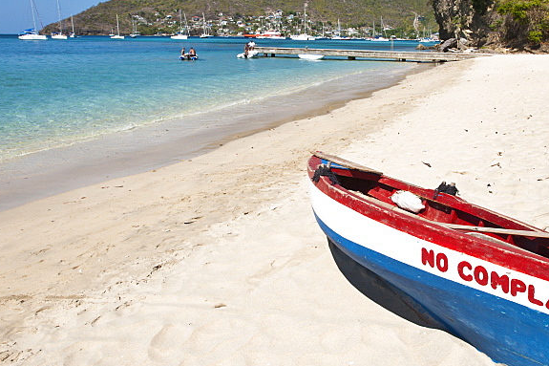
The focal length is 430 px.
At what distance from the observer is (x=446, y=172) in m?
5.75

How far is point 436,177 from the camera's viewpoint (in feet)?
18.6

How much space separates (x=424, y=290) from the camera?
8.79ft

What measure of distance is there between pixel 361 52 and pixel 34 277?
43.1 metres

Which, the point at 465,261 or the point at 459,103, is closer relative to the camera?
the point at 465,261

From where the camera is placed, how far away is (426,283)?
2602 millimetres

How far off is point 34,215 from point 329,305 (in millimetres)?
4660

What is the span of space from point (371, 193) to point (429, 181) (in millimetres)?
1975

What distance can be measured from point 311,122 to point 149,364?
368 inches

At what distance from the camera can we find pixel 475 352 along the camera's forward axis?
2713 mm

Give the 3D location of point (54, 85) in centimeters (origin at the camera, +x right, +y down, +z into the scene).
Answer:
(-1121, -522, 2413)

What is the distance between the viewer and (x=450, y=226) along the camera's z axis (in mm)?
2480

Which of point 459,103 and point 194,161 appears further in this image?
point 459,103

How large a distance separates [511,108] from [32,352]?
31.5 feet

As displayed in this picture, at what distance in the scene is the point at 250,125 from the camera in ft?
40.6

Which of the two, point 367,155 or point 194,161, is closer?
point 367,155

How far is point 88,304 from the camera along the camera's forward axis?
3.83 m

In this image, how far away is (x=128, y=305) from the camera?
3.72m

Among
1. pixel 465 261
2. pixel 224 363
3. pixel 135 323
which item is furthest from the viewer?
pixel 135 323

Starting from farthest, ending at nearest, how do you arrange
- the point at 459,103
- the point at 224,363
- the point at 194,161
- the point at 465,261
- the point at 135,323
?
1. the point at 459,103
2. the point at 194,161
3. the point at 135,323
4. the point at 224,363
5. the point at 465,261

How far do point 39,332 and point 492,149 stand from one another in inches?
240

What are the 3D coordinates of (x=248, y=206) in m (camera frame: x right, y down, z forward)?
(-0.28, 0.28, 5.52)

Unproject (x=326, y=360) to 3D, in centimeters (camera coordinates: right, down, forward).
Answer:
(35, 111, 282)
